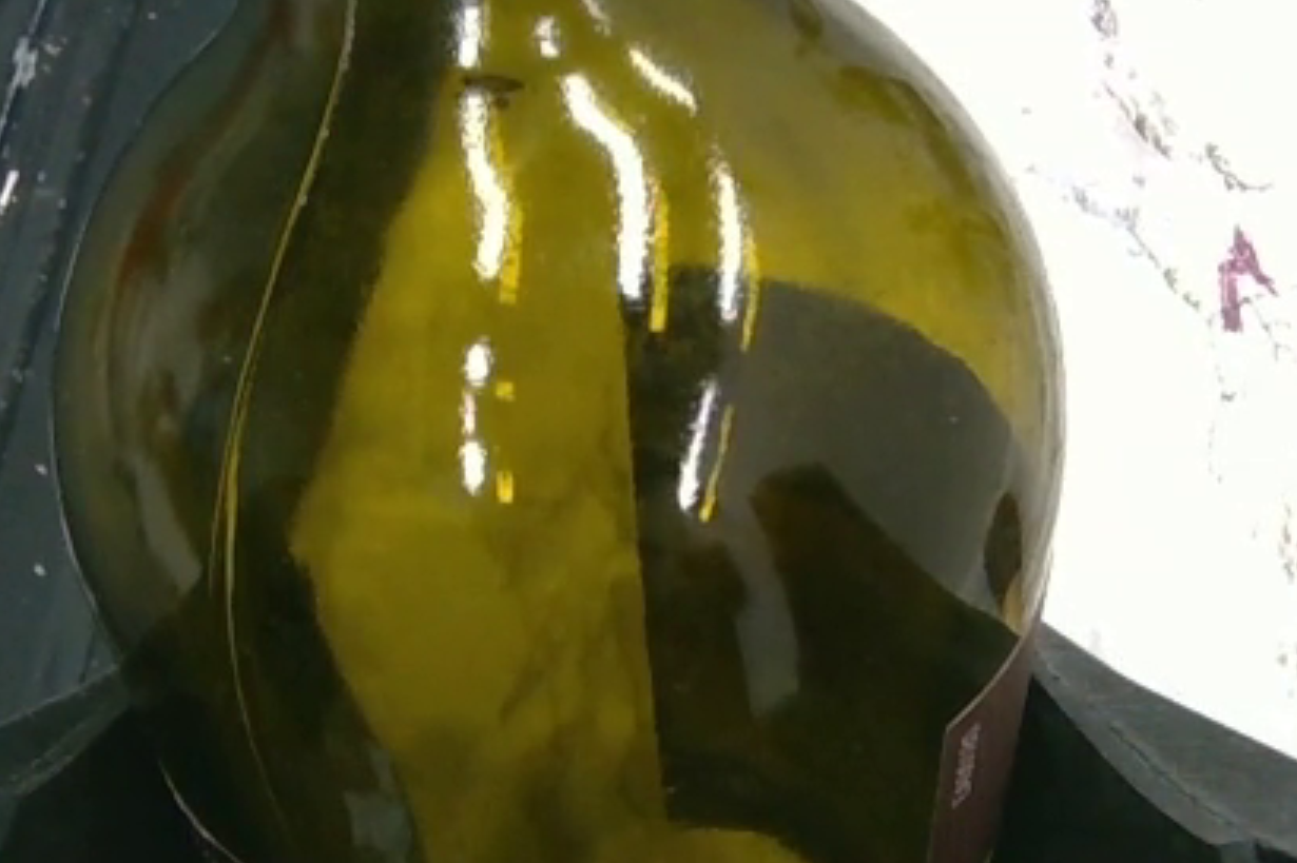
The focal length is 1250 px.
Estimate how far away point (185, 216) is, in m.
0.075
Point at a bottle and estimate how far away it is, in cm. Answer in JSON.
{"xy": [558, 374], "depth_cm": 6.8}
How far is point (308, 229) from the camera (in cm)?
7.0
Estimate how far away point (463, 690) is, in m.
0.072
